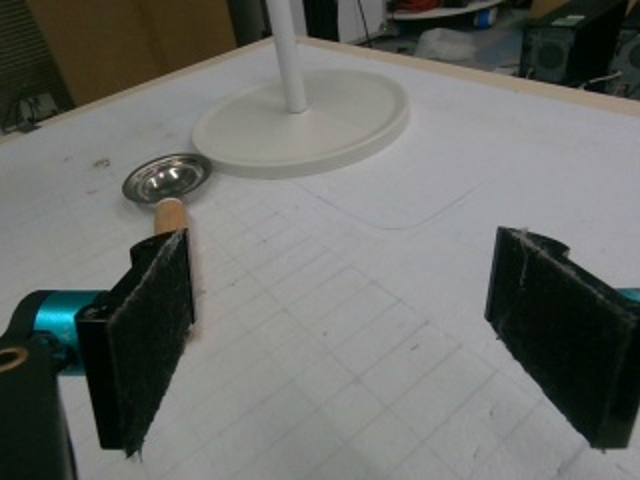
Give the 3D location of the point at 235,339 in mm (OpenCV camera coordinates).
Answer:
(-45, 52, 226)

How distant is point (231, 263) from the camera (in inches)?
10.75

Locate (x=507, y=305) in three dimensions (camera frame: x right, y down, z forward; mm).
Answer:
(42, 15, 99)

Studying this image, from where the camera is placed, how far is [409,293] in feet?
0.770

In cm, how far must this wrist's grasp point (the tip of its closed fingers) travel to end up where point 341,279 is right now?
13.8

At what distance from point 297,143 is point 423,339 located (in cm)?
21.0

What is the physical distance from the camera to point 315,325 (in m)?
0.226

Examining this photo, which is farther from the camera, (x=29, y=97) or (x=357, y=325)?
(x=29, y=97)

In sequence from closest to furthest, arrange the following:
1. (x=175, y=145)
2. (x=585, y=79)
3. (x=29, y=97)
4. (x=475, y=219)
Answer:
(x=475, y=219) < (x=175, y=145) < (x=585, y=79) < (x=29, y=97)

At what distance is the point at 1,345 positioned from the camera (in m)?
0.060

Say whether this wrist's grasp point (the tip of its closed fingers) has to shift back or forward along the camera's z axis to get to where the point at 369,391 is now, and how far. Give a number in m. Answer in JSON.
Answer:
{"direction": "forward", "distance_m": 0.081}

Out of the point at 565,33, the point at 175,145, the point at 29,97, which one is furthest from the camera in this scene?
the point at 29,97

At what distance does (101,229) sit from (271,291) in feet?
0.533

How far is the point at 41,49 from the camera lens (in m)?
1.858

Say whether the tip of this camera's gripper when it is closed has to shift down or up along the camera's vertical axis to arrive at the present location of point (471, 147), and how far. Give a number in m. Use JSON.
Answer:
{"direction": "up", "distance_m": 0.078}

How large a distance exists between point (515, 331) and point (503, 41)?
8.759 feet

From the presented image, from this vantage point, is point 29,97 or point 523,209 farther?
point 29,97

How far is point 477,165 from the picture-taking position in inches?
12.63

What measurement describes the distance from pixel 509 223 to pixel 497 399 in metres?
0.120

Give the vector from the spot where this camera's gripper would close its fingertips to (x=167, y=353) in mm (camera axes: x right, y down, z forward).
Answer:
(-32, 15, -31)

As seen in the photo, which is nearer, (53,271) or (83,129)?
(53,271)

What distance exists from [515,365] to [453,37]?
2673 millimetres

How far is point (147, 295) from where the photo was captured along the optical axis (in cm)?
7.4

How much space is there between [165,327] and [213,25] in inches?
80.68

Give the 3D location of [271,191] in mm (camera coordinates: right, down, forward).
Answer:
(-38, -37, 332)

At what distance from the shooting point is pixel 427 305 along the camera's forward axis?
22.7cm

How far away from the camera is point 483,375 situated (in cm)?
19.3
